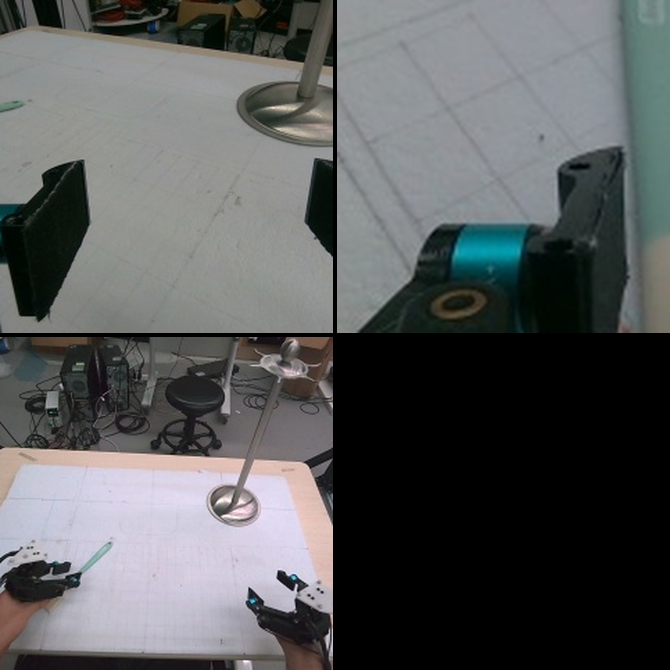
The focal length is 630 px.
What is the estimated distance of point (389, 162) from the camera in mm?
154

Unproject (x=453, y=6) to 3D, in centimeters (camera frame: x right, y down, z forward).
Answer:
(-1.3, -4.4, 18.0)

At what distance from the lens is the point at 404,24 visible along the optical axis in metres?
0.177

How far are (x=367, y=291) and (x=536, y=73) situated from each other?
0.222 feet

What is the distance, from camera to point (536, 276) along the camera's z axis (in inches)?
2.93

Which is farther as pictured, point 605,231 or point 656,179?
point 656,179

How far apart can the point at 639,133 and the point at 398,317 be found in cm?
9.3

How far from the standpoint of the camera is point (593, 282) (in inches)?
2.91

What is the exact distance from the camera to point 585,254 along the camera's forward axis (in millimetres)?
72

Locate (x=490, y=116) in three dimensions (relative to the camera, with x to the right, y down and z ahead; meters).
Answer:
(-0.002, -0.012, 0.160)

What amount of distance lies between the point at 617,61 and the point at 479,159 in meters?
0.047

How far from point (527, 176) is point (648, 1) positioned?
0.223 feet

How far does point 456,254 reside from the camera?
0.268 ft

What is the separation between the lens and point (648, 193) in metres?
0.144

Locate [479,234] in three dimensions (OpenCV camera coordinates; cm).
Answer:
(-0.3, 0.9, 8.4)

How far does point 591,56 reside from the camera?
0.169 metres

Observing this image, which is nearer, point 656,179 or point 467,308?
point 467,308

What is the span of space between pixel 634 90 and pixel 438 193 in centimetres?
5.5

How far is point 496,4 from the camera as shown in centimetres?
18.0

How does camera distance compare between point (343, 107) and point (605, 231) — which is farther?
point (343, 107)
